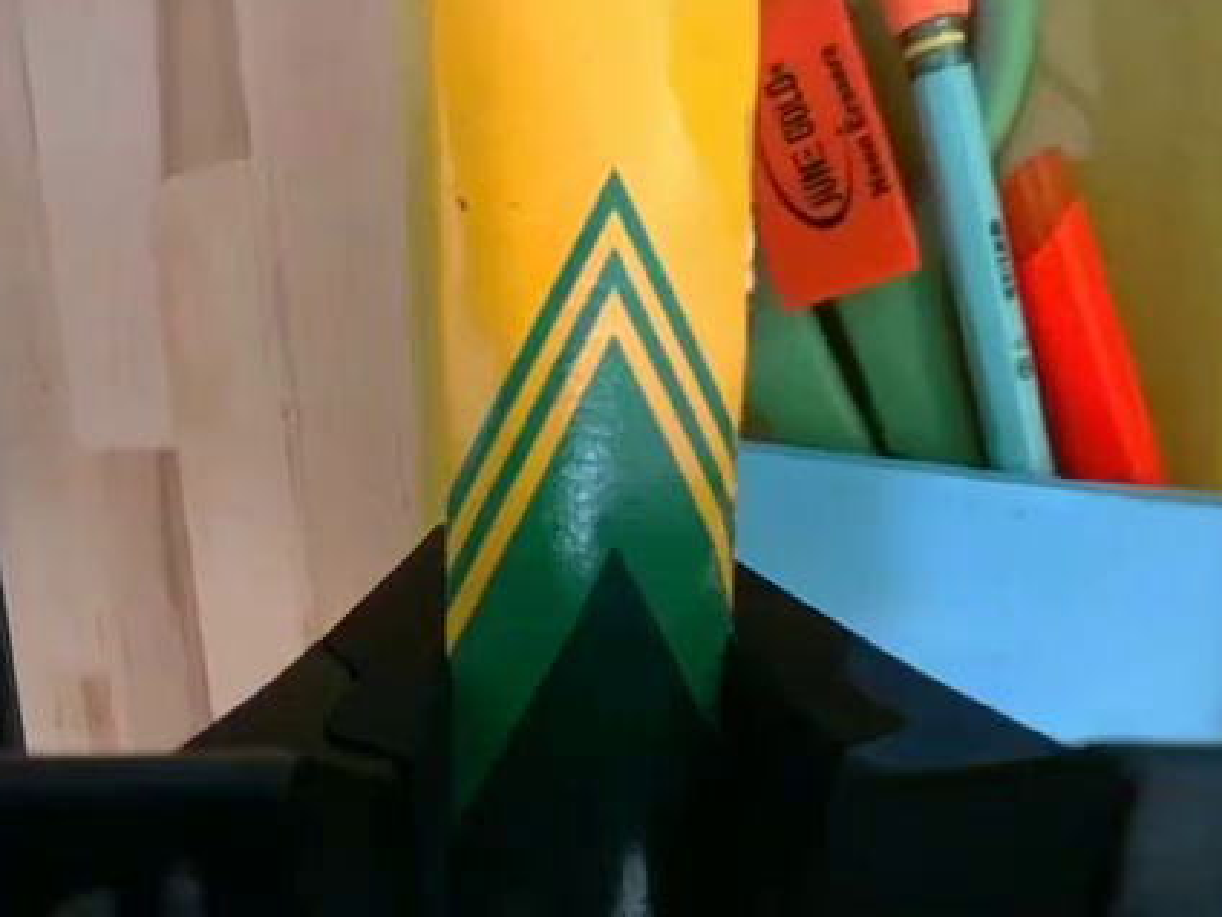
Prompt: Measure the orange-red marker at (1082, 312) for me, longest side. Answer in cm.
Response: Looks like 4.5 cm.

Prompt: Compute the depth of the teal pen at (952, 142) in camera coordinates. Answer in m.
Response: Depth: 0.125 m.

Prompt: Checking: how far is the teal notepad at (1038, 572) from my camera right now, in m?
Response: It's about 0.129 m away.

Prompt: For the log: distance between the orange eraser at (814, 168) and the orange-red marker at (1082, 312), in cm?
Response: Looks like 4.0 cm.

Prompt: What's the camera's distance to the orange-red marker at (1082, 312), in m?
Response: 0.125 m, roughly.

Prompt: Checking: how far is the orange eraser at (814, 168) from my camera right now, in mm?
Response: That's 133 mm.

